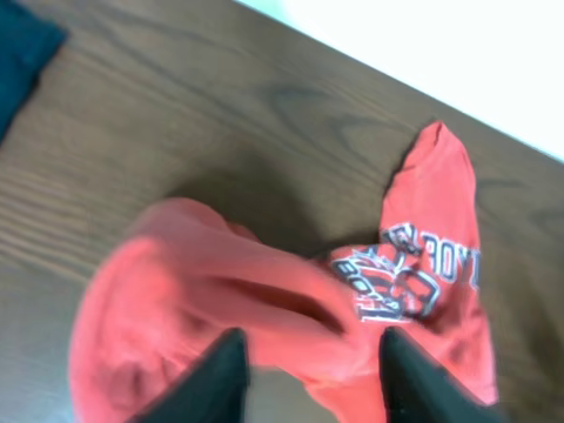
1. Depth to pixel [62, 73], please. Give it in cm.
39.9 centimeters
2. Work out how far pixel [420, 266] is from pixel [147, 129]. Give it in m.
0.322 meters
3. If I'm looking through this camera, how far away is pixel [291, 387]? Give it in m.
0.377 meters
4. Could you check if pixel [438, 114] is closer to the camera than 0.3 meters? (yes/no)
no
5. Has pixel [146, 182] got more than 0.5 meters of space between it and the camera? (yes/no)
no
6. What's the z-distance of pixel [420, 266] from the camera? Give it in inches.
16.0 inches
